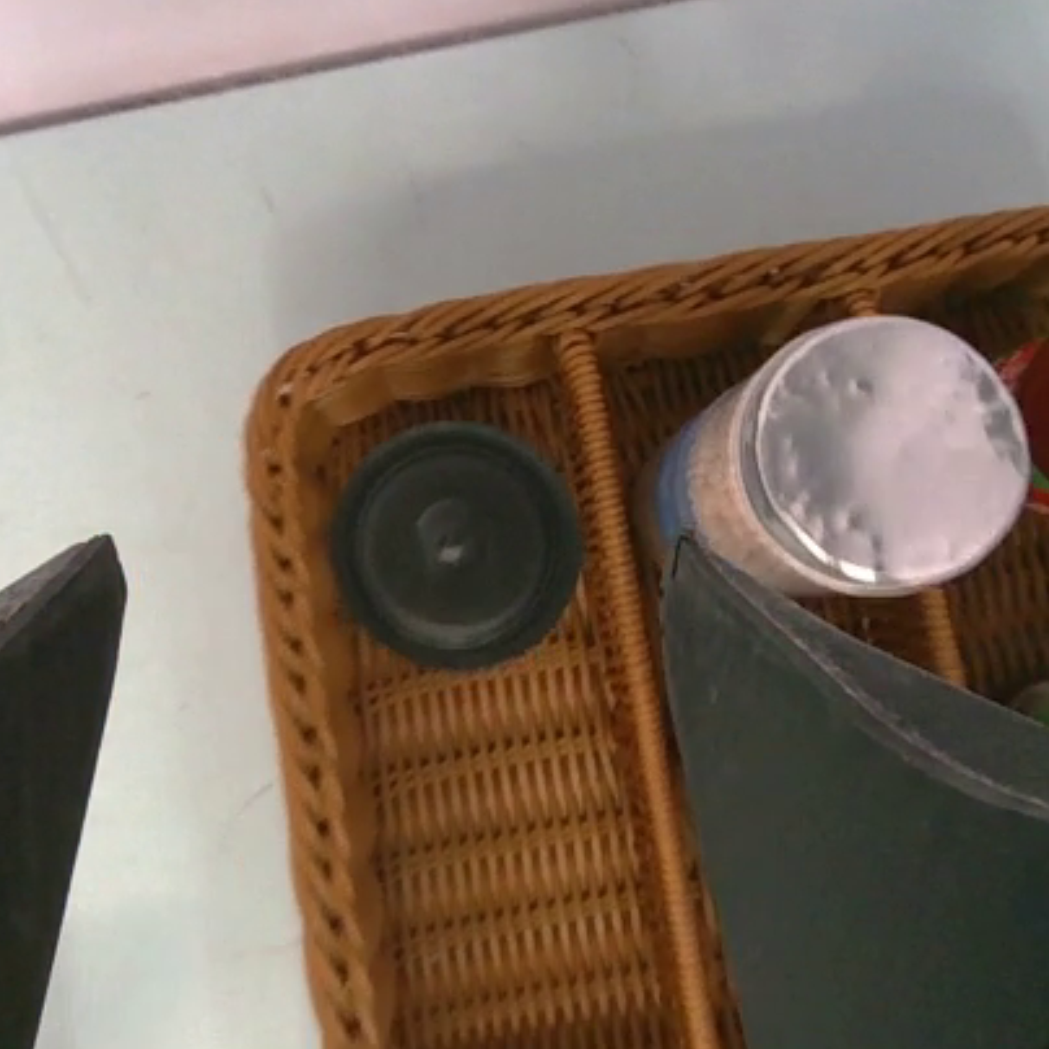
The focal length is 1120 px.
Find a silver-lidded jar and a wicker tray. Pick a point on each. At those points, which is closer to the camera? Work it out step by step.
Silver-lidded jar: pixel (845, 479), depth ≈ 23.2 cm
Wicker tray: pixel (492, 855), depth ≈ 36.5 cm
Depths: 23.2 < 36.5
Closer to the camera: silver-lidded jar
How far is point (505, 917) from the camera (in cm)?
36.2
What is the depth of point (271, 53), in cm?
41.5
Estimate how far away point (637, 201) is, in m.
0.409
